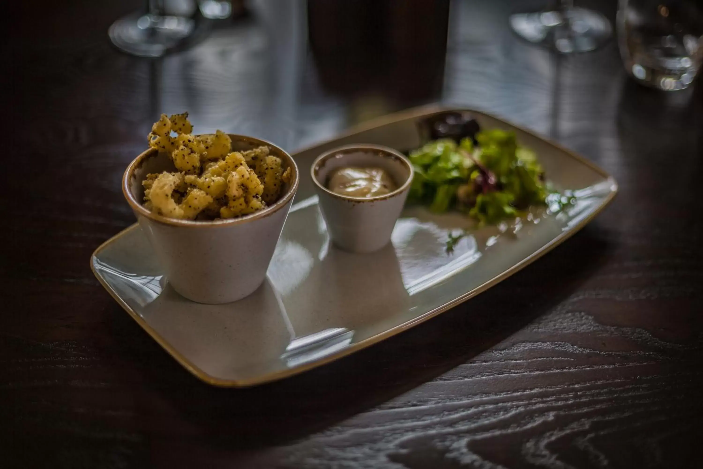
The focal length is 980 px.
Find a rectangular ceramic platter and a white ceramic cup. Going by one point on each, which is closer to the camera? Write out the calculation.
Rectangular ceramic platter: at (344, 283), depth ≈ 57.5 cm
White ceramic cup: at (212, 242), depth ≈ 51.3 cm
Compare the depths: 51.3 < 57.5
Closer to the camera: white ceramic cup
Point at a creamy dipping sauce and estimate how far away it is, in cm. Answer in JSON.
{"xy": [360, 182], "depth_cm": 60.7}
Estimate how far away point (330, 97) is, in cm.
81.6
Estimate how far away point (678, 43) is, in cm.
85.0
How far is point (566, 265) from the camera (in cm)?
60.4
